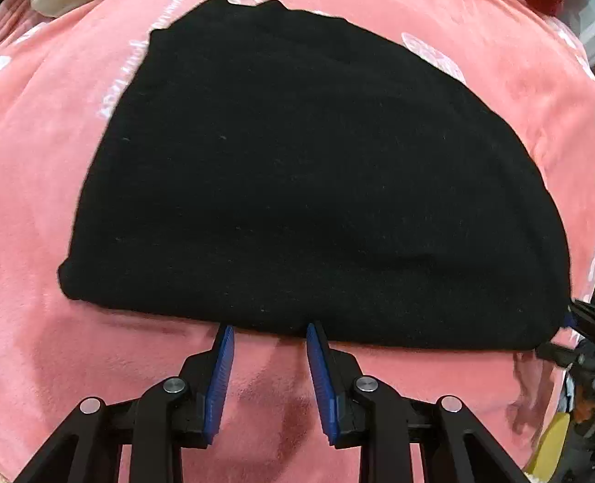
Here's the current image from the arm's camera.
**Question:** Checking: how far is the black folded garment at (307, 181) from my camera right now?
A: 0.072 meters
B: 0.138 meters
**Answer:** B

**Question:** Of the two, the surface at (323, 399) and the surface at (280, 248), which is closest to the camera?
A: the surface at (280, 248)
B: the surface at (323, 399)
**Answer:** B

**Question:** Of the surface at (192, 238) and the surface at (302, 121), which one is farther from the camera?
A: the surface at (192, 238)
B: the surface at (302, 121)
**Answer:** B

